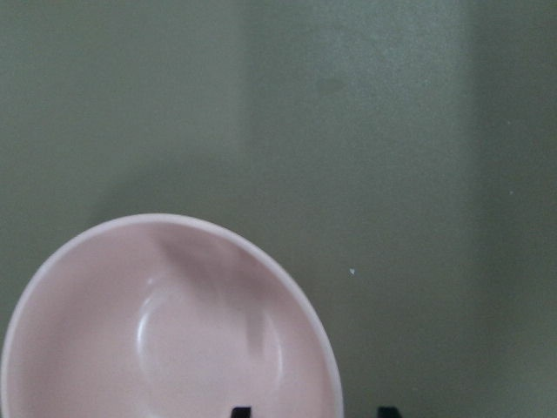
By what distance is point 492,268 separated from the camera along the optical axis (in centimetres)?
17.6

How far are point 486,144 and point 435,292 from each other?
0.069 meters

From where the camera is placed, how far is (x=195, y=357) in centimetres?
19.8

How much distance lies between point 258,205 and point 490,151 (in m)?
0.107

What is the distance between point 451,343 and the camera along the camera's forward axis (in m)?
0.178

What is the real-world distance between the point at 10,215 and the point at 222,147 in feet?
0.426

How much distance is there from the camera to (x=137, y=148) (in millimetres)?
211

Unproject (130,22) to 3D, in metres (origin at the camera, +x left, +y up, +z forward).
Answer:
(0.079, 0.098, 0.213)

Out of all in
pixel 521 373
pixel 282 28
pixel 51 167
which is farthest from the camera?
pixel 51 167

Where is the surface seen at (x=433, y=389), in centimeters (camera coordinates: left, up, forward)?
(-6.9, -8.1, 17.9)

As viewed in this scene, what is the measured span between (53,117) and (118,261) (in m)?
0.100

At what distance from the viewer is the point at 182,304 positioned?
0.199m

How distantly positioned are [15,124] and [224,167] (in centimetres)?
12.7

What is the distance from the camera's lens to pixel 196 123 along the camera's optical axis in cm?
20.5

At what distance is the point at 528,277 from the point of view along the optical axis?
0.173 metres

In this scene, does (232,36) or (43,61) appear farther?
(43,61)

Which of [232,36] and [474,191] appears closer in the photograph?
[474,191]

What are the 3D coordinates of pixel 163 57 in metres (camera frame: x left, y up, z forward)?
(0.061, 0.078, 0.209)

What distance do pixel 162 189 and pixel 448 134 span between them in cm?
14.1

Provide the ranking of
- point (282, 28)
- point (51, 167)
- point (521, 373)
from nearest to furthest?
point (521, 373) → point (282, 28) → point (51, 167)

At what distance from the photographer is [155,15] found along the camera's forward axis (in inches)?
8.29

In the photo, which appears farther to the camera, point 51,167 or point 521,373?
point 51,167

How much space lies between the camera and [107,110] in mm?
215
